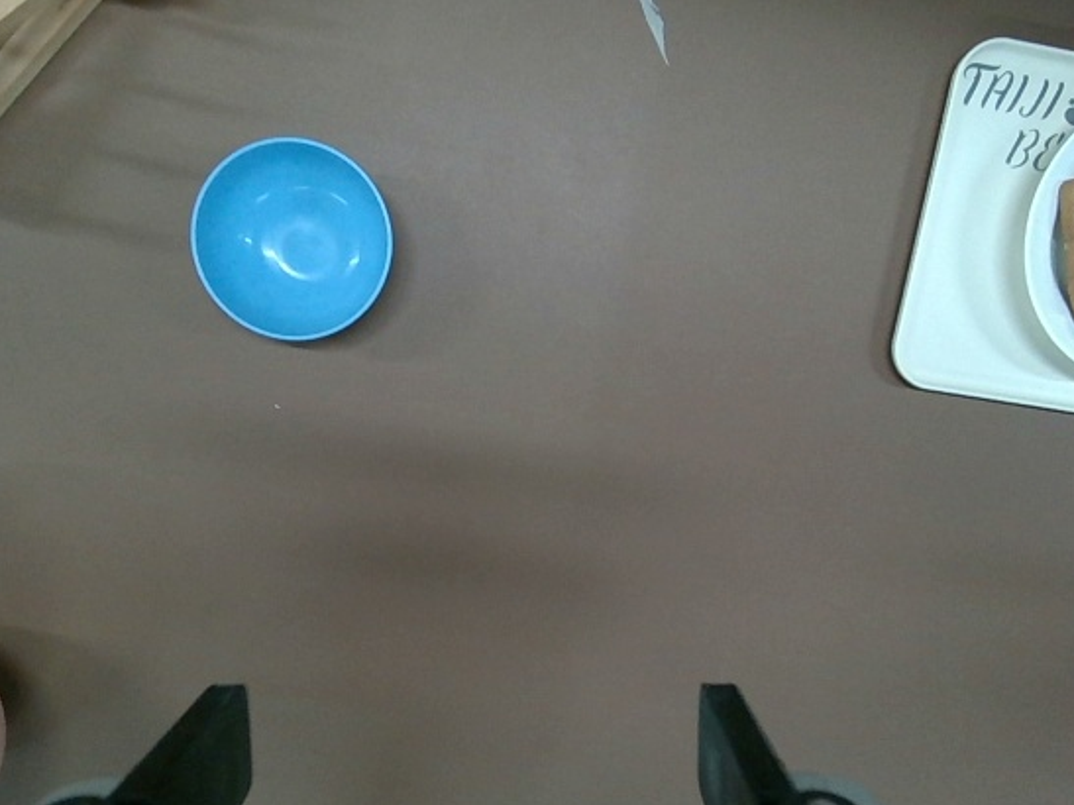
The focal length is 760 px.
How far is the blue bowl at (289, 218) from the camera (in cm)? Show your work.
True size ~ 13.6 cm
Opposite edges: (291, 138), (291, 340)
Apparent size = 340 - 138 = 202 px
Distance from the camera = focal length * true size / apparent size = 760 * 13.6 / 202 = 51.2 cm
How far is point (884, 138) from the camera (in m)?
0.57
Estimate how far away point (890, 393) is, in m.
0.60
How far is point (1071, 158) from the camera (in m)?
0.56
